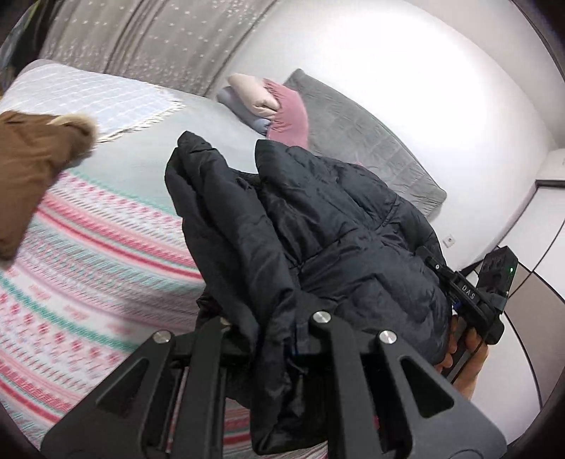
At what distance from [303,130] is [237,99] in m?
0.570

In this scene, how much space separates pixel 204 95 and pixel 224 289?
2779mm

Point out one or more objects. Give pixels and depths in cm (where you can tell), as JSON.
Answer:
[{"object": "black puffer jacket", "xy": [318, 230], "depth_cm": 13.8}, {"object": "folded brown coat", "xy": [32, 166]}, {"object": "red-green patterned blanket", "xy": [88, 265], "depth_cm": 24.8}]

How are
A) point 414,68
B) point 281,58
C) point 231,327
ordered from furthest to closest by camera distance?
point 281,58 > point 414,68 > point 231,327

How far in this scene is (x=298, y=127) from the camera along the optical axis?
5.049 ft

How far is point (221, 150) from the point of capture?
88.7 cm

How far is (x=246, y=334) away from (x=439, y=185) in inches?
73.86

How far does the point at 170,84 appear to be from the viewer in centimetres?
178.1

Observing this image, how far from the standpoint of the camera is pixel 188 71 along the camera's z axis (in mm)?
1795

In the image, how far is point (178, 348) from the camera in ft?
0.207

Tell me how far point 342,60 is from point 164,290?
219.9 cm

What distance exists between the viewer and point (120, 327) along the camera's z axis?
23.0cm

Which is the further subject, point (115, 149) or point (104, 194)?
point (115, 149)

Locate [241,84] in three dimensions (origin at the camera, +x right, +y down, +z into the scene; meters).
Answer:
(-0.247, -1.061, 1.392)

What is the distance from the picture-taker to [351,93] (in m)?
1.570

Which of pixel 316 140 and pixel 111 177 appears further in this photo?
pixel 316 140

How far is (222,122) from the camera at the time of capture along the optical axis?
116.9cm

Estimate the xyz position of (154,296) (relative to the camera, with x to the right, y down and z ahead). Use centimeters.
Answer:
(-19.4, 11.6, 30.6)
